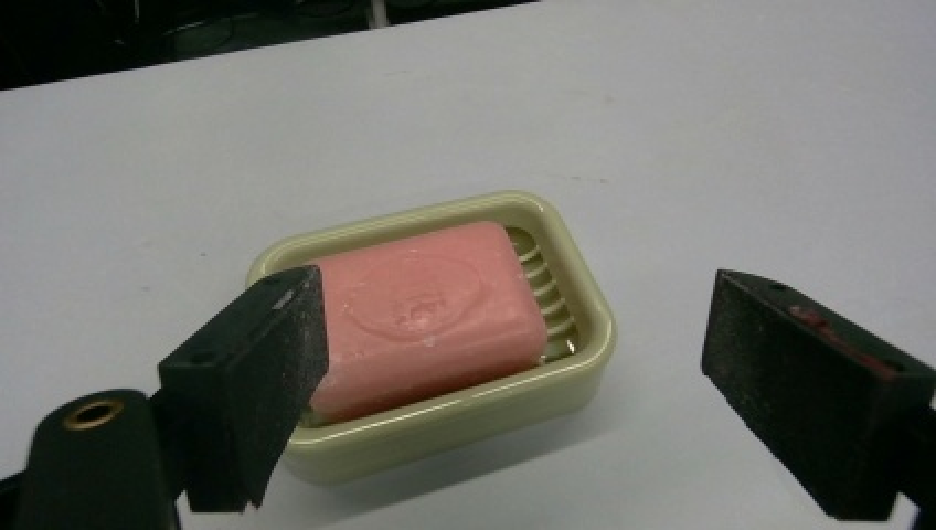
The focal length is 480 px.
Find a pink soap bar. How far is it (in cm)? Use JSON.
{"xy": [433, 319], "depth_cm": 15.2}
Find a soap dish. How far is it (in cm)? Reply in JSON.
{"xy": [336, 451], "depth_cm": 14.3}
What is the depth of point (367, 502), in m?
0.160
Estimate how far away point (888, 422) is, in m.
0.062
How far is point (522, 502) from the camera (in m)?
0.161
